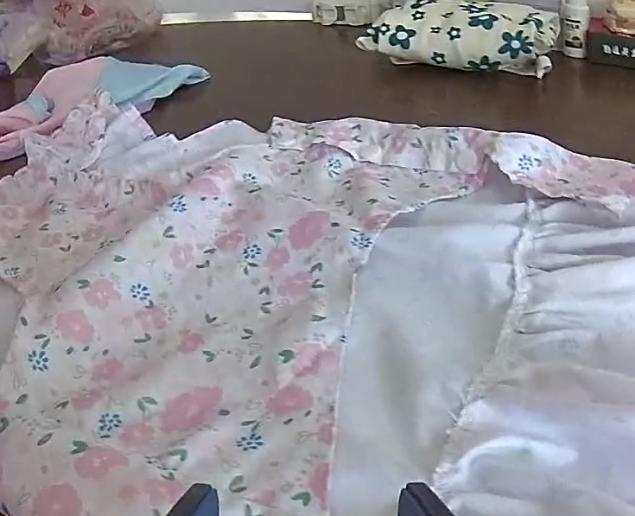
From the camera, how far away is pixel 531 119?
49.0 cm

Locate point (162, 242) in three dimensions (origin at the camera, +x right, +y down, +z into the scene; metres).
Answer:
(-0.084, -0.009, 0.347)

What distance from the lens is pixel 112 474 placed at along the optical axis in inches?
8.60

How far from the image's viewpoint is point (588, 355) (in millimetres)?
236

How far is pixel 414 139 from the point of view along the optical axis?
1.409 ft

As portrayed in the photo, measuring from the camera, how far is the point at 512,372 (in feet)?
0.779

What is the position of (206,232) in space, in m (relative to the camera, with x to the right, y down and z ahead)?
(-0.061, -0.015, 0.356)

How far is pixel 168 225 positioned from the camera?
1.154ft

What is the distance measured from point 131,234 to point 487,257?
19.3 centimetres

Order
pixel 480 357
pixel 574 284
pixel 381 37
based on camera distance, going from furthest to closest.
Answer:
pixel 381 37, pixel 574 284, pixel 480 357

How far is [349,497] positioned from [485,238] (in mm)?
164

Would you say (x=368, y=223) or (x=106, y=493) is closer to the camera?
(x=106, y=493)

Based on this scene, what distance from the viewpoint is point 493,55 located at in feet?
1.854

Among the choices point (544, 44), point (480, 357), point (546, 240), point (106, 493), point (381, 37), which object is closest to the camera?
point (106, 493)

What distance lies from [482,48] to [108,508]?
0.513 m

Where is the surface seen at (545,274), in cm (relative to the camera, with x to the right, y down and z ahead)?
(10.6, 0.6, 28.8)

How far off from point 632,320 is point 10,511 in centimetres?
26.5

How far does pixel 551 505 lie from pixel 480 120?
1.184 ft

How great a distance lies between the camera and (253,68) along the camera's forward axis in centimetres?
66.5

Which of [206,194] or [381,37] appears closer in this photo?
[206,194]

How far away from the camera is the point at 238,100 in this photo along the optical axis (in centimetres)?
58.0

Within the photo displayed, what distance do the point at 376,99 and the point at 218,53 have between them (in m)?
0.286

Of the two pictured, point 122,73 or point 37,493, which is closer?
point 37,493
